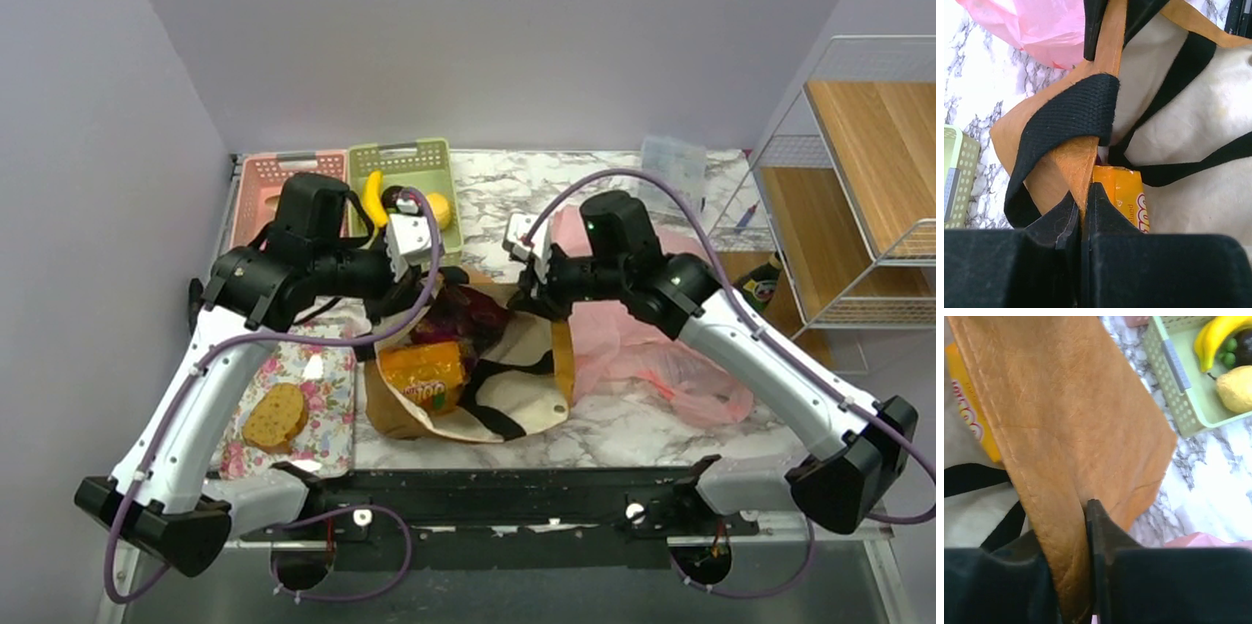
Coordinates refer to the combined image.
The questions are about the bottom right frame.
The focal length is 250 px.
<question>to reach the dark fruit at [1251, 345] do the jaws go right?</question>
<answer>yes</answer>
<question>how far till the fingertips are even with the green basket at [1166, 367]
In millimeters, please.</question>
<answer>about 295 mm</answer>
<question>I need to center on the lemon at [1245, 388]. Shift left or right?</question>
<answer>right</answer>
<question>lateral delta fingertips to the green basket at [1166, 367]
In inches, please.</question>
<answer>right: 5.0 in</answer>
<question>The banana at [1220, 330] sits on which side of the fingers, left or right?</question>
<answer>right</answer>
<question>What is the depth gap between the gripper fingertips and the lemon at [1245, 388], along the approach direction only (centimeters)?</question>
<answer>about 26.4 cm</answer>
